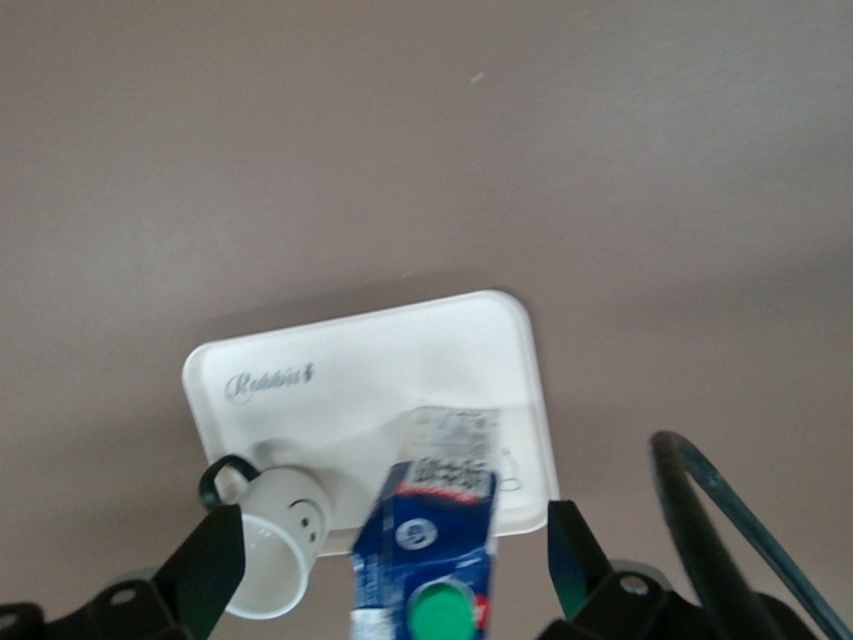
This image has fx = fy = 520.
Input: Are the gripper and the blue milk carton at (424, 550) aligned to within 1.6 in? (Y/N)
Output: N
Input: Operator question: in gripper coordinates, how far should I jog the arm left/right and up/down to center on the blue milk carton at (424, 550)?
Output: Right 0.9 cm / down 7.2 cm
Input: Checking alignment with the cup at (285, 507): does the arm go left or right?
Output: Left
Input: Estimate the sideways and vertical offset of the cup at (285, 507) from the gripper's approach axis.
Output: Left 10.4 cm / down 12.0 cm
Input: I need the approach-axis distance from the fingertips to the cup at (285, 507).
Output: 24.4 cm
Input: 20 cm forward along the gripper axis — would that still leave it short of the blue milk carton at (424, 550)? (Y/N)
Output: N
